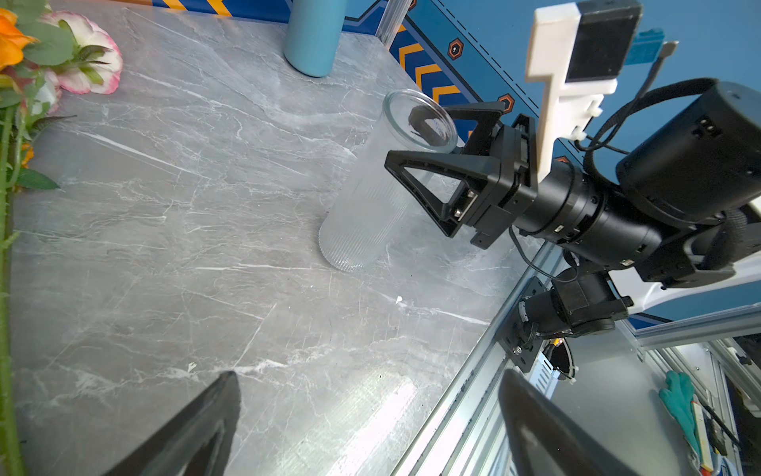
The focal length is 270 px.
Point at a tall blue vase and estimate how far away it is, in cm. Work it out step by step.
Pixel: (315, 23)
Endpoints: (287, 29), (338, 40)
Apparent span = √((338 - 287)² + (40 - 29)²) = 52 px
True span ≈ 9.3 cm
Depth = focal length × true span / apparent span = 270 × 9.3 / 52 = 48.3 cm
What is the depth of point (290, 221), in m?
0.362
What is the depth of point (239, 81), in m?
0.443
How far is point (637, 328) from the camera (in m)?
0.648
